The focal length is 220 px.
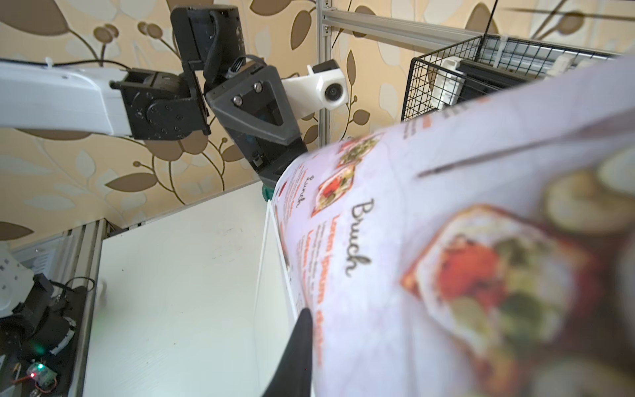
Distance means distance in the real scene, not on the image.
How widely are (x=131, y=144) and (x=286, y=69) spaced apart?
0.471 meters

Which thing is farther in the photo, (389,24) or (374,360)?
(389,24)

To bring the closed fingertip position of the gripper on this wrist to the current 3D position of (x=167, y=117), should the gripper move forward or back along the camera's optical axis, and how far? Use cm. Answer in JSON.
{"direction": "forward", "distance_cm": 14.6}

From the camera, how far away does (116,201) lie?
2.076 ft

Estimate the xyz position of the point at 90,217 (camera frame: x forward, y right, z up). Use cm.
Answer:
(61.9, -64.7, -6.0)

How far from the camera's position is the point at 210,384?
1.241ft

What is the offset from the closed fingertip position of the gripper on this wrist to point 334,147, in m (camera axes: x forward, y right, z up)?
(0.056, 0.008, 0.081)

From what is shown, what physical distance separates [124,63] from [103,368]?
57.7cm

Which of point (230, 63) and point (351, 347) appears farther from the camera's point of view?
point (230, 63)

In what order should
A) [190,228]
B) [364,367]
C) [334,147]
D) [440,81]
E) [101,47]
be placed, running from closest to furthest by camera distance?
[364,367]
[334,147]
[440,81]
[101,47]
[190,228]

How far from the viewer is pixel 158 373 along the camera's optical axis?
0.391 meters

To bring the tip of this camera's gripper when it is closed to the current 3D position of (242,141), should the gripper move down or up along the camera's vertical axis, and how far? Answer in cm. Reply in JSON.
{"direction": "up", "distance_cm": 10.2}

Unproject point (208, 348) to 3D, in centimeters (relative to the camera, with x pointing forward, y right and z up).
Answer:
(41.6, -21.5, -26.9)

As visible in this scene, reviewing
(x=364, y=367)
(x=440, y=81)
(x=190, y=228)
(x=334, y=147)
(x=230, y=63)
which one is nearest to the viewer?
(x=364, y=367)

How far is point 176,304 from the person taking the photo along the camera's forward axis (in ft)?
1.556

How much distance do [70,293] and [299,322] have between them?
674mm

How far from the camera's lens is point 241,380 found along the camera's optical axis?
380 millimetres

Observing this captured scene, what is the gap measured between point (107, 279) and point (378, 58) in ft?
2.647

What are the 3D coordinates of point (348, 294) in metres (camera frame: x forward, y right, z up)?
(0.080, 0.009, -0.034)

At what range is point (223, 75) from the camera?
22.0 cm

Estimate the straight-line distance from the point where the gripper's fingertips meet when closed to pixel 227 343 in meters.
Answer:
0.430

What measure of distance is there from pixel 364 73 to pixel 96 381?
815 mm

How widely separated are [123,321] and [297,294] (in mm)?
563

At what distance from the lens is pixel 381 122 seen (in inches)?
23.77

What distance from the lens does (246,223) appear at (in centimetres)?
63.0

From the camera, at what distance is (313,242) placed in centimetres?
10.2

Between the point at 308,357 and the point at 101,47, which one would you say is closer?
the point at 308,357
